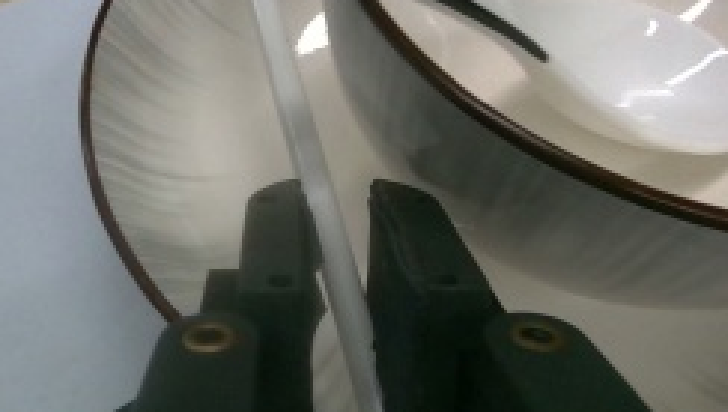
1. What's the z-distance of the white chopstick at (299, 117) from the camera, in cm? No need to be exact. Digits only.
10
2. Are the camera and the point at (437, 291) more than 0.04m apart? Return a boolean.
True
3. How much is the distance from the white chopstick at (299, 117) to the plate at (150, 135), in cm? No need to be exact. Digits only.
5
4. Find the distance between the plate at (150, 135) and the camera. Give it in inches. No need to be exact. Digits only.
5
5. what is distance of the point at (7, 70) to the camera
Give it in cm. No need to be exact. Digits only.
17
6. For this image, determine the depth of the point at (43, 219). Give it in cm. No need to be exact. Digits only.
14
